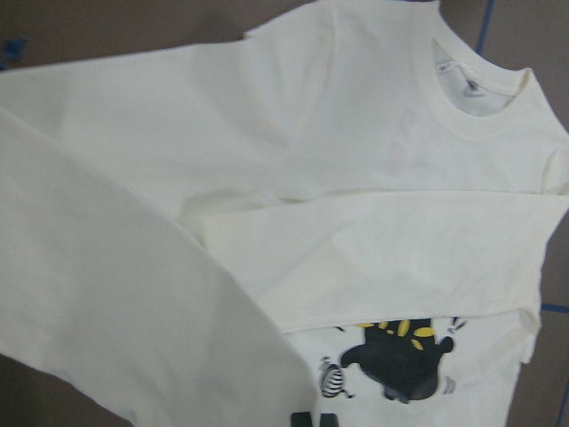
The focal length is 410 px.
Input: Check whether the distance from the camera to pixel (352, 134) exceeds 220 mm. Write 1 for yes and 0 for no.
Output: 1
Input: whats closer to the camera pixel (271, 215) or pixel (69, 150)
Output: Pixel (69, 150)
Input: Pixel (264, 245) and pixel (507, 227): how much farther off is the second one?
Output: Approximately 141 mm
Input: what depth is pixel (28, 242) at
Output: Approximately 246 mm
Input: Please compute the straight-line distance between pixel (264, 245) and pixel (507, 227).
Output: Approximately 305 mm
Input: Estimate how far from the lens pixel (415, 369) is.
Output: Approximately 428 mm
